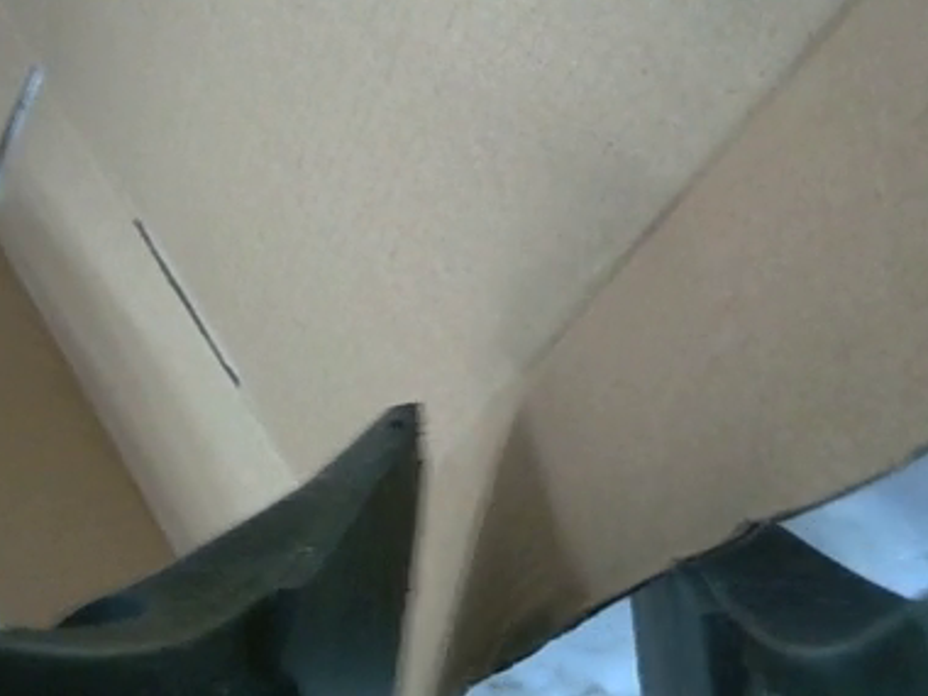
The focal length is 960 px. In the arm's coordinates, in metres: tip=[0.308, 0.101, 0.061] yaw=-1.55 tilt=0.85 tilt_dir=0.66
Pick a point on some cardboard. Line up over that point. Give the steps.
Cardboard: at (401, 25)
Spot straight below the gripper: (569, 404)
Error right in the picture ≈ -0.038 m
Error up in the picture ≈ 0.063 m
Picture right, in the arm's axes = (cos(yaw), sin(yaw)) = (cos(-1.55), sin(-1.55)) = (0.021, -1.000)
Picture up, in the arm's axes = (-sin(yaw), cos(yaw)) = (1.000, 0.021)
Move = error right · picture right + error up · picture up = -0.038 · (0.021, -1.000) + 0.063 · (1.000, 0.021) = (0.062, 0.039) m
Goal = tip + move = (0.308, 0.101) + (0.062, 0.039) = (0.370, 0.140) m
Length of the move = √(0.062² + 0.039²) = 0.073 m
Lined up already (within 0.02 m)? 0.073 ≥ 0.02, so no
